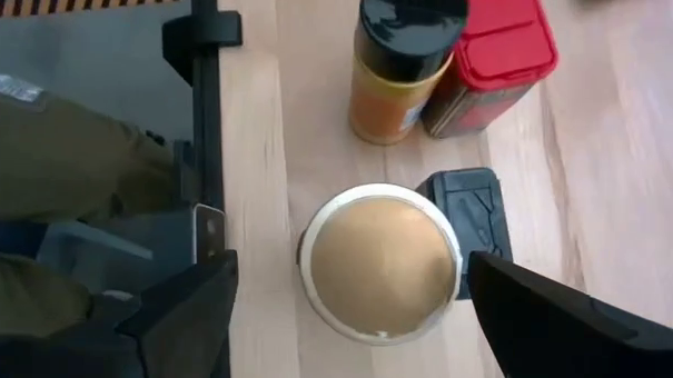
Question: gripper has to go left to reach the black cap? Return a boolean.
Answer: false

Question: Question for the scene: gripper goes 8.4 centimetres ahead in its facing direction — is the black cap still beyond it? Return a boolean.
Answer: false

